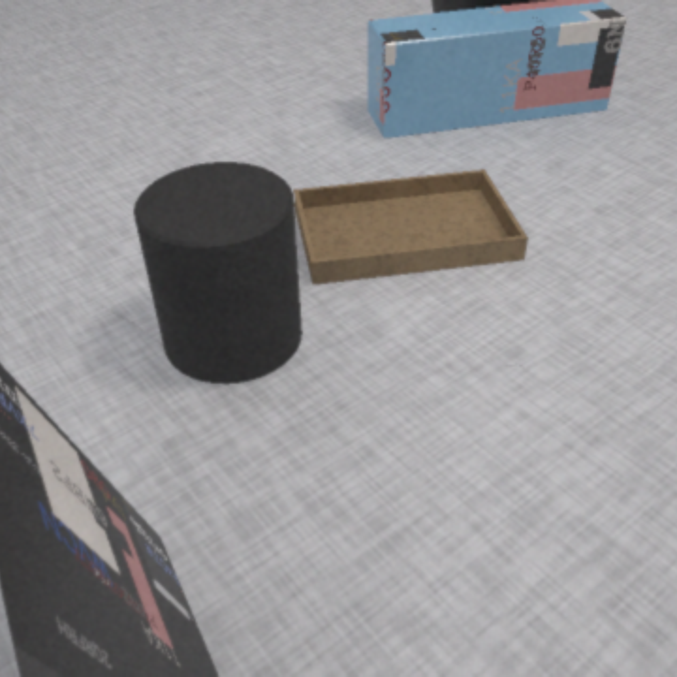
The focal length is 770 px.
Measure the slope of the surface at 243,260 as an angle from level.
about 90°
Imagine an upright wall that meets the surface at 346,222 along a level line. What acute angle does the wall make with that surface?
about 90°
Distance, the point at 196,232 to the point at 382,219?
about 0.130 m
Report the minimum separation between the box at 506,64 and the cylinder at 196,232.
about 0.145 m
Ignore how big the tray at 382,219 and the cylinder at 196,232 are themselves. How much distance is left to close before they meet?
about 0.017 m
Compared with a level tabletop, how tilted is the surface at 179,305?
about 90°
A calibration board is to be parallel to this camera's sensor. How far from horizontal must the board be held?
about 49°
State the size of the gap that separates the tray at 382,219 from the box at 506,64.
about 0.061 m
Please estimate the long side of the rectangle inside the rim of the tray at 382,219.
about 0.086 m
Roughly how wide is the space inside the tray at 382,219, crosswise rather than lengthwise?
about 0.054 m
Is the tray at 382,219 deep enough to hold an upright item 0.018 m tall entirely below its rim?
no
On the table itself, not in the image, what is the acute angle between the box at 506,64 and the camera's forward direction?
about 78°
